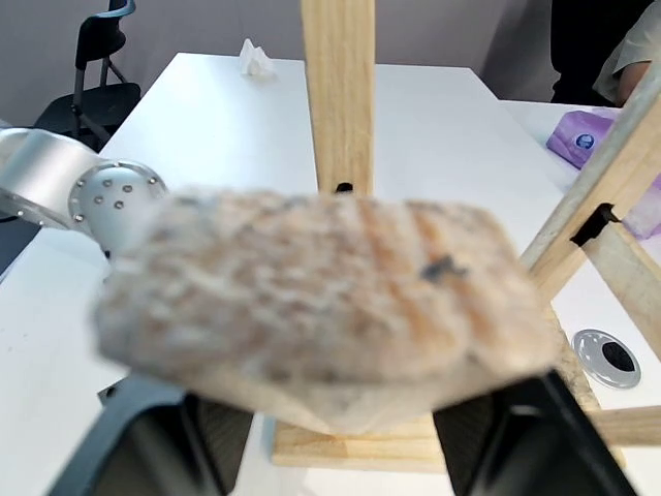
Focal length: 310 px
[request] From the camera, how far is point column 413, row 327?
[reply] The range from the camera to point column 413, row 327 is 53 millimetres.
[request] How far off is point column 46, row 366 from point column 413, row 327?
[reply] The 3D distance between point column 413, row 327 and point column 46, row 366 comes to 311 millimetres.
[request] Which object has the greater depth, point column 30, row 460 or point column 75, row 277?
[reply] As for point column 30, row 460 and point column 75, row 277, the farther away is point column 75, row 277.
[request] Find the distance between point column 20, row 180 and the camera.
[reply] Along the camera's viewing axis, point column 20, row 180 is 196 millimetres out.
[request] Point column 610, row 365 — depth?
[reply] From the viewpoint of this photo, point column 610, row 365 is 251 millimetres away.
